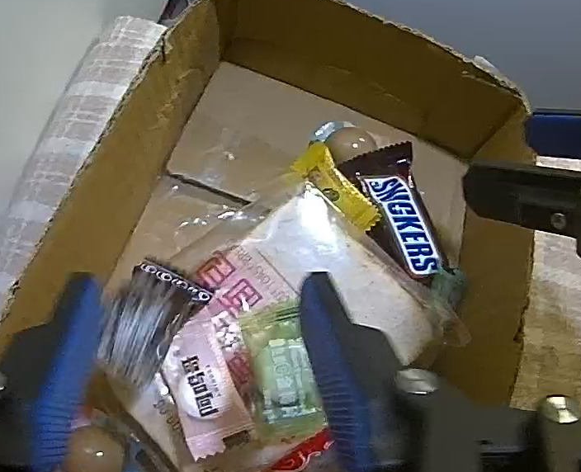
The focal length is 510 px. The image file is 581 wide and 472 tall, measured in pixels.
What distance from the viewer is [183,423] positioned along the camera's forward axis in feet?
0.50

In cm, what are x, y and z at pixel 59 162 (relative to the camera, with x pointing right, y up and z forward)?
(-11.2, 3.4, 22.8)

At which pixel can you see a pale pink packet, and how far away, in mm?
[210,386], 158 mm

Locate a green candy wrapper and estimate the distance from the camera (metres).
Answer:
[285,374], 0.163 metres

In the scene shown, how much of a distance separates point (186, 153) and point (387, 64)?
0.361 feet

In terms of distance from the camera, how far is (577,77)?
0.71 metres

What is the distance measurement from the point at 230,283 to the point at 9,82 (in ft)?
0.44

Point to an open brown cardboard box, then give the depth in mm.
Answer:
[184, 68], 222 mm

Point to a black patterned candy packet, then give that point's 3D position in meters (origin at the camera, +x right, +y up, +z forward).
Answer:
[147, 324], at (-0.045, -0.029, 0.157)

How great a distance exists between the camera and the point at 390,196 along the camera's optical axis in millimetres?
230

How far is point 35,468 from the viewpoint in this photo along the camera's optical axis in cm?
6.1

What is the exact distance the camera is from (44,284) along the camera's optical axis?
0.518ft

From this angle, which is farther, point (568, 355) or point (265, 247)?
point (568, 355)

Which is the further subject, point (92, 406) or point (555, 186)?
point (92, 406)

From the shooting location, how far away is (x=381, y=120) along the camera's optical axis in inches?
10.82

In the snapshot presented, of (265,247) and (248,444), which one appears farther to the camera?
(265,247)

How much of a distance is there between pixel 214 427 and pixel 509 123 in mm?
195

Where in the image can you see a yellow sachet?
(334, 188)

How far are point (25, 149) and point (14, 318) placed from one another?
122 millimetres

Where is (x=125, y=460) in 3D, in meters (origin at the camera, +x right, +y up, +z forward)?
(-0.059, -0.089, 0.177)

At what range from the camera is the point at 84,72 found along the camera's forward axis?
0.26 m

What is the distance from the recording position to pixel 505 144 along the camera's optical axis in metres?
0.24
